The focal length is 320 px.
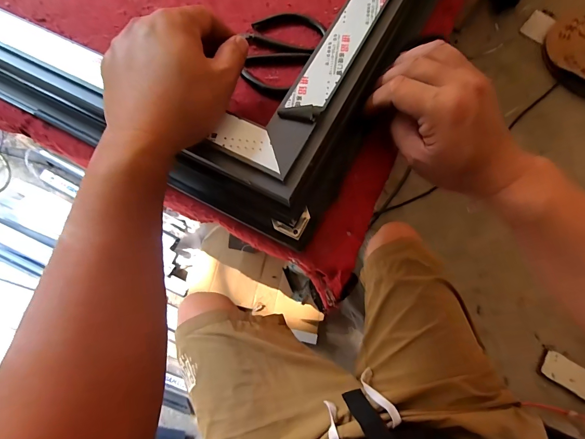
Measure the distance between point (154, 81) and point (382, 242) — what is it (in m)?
0.467

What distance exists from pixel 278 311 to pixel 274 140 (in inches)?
34.84

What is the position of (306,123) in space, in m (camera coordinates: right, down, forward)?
(0.012, -0.082, 0.275)

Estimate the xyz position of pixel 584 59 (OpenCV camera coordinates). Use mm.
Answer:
(1272, -698, 1401)

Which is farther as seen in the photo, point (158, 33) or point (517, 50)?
point (517, 50)

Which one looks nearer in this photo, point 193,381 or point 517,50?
point 193,381

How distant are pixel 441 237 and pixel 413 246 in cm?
68.2

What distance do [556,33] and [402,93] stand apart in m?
1.802

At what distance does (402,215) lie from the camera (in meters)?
1.201

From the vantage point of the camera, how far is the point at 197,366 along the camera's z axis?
0.524 m

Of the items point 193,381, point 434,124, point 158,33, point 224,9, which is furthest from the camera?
point 193,381

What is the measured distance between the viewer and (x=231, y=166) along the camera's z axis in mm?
277

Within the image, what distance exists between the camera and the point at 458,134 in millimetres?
273

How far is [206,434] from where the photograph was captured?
487 millimetres

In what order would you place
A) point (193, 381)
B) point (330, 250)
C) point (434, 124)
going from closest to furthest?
point (434, 124), point (330, 250), point (193, 381)

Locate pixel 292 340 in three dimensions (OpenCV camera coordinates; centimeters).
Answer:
(0.0, 23.2, 60.9)

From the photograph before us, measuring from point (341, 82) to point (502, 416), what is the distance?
19.91 inches

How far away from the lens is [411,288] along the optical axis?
20.84 inches

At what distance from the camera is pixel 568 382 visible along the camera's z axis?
97.8cm

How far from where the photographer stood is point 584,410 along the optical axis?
38.11 inches

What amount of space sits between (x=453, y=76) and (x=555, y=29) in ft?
5.973

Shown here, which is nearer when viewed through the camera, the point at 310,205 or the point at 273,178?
the point at 273,178

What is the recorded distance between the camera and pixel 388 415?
42.9 centimetres
